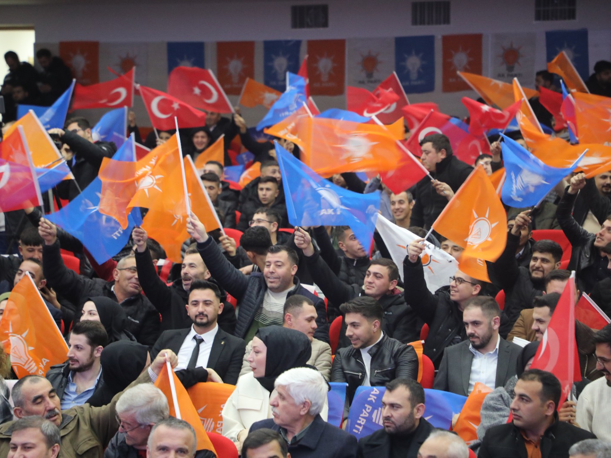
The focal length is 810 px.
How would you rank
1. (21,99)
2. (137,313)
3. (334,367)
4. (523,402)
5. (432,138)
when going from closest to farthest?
(523,402) < (334,367) < (137,313) < (432,138) < (21,99)

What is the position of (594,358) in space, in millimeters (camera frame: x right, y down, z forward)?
(1937, 868, 5397)

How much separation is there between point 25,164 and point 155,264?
157cm

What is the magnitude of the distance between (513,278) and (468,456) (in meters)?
3.10

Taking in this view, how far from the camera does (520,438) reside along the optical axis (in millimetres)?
4374

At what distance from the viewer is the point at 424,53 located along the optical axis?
1420cm

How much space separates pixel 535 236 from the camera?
808cm

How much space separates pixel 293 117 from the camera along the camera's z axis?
31.4 ft

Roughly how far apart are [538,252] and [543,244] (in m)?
0.08

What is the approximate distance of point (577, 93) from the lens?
307 inches

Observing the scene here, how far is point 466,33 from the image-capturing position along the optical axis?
1404 cm

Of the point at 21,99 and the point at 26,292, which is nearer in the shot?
the point at 26,292

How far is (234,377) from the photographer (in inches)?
229

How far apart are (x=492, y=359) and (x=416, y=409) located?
1.20 metres

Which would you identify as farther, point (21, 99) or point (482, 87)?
point (21, 99)

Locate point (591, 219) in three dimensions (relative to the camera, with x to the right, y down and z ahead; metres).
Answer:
(2.91, -0.10, 8.21)

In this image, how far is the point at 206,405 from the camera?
204 inches

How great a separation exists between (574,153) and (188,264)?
357 centimetres

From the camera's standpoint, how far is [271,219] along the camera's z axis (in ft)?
25.5

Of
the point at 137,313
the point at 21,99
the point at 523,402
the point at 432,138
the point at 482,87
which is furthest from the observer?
the point at 21,99

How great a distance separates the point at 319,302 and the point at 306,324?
85 centimetres

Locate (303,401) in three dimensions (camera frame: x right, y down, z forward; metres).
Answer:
(-0.01, 0.94, 4.40)

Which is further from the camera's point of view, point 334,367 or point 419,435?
point 334,367
